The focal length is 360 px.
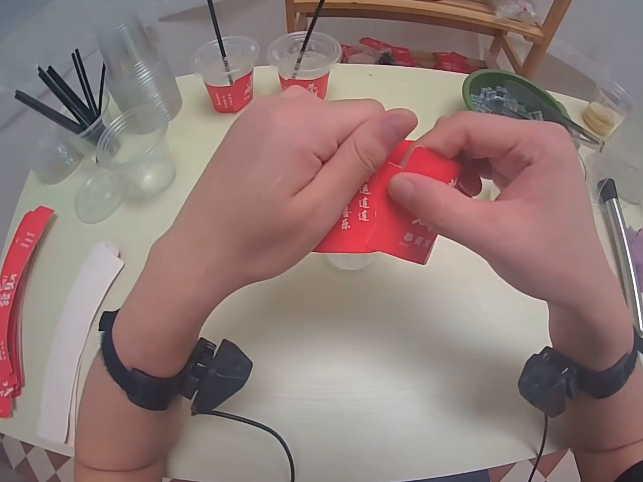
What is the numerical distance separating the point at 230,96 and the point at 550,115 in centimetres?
47.4

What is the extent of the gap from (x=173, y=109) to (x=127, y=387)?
0.445m

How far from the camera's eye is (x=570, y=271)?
0.143 m

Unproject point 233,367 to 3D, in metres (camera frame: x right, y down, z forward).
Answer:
(-0.062, 0.085, 0.229)

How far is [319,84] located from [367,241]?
34.8cm

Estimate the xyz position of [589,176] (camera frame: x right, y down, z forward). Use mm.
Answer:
(398, -111, 424)

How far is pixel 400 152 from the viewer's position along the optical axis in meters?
0.174

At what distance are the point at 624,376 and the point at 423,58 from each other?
1108 millimetres

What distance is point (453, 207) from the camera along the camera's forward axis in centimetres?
15.4

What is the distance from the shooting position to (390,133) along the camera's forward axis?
0.505 ft

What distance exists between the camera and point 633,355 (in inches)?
6.69

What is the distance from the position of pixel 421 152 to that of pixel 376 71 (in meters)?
0.438

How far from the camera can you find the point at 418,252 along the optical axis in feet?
0.639

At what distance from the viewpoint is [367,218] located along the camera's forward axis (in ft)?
0.602

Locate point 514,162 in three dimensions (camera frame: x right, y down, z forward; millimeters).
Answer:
(92, -41, 152)

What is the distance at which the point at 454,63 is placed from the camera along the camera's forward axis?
3.287 feet

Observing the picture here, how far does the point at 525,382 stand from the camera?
200 mm
